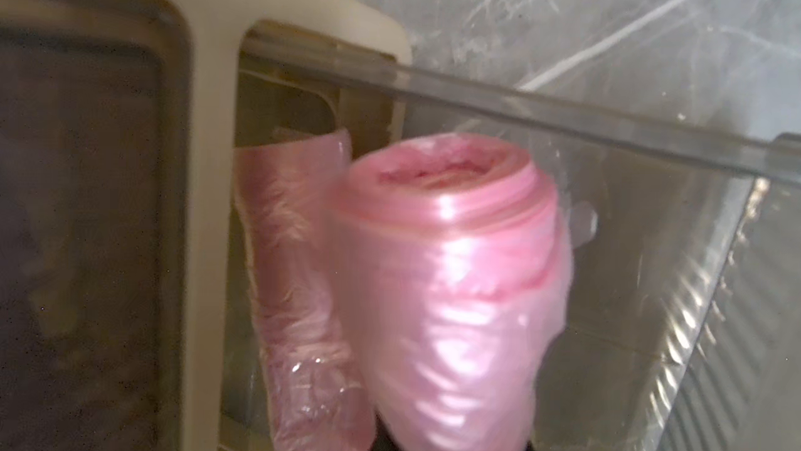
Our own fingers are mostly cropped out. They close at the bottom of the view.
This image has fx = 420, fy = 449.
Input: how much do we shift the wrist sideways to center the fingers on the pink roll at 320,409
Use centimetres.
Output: left: 3.4cm
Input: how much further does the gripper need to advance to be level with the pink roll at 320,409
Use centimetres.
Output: about 1.7cm
